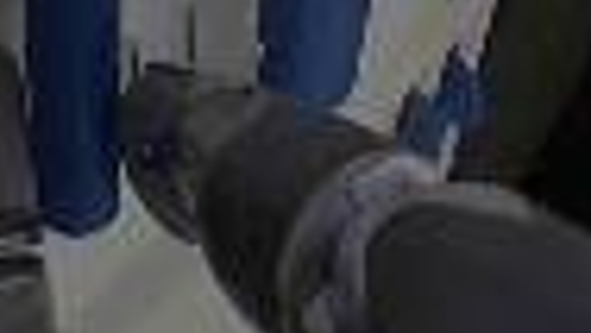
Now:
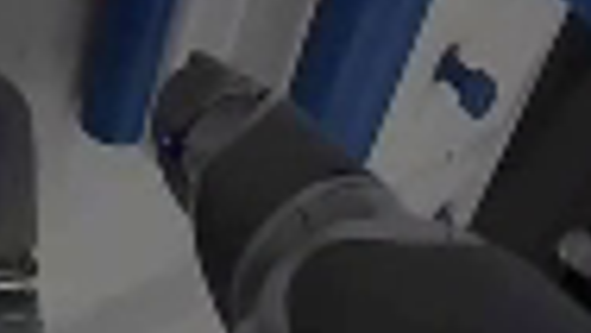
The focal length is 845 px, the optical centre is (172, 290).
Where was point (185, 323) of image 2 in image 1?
[200, 272]
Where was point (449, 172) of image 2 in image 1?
[451, 14]
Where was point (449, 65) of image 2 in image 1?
out of view
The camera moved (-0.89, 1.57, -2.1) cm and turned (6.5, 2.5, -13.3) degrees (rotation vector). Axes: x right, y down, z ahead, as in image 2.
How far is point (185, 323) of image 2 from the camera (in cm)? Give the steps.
Same point in image 1: (200, 272)
Lens distortion: too large to triangulate
Depth ≈ 26.1 cm
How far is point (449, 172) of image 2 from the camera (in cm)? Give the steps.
Same point in image 1: (451, 14)
Lens distortion: too large to triangulate
Depth ≈ 35.1 cm
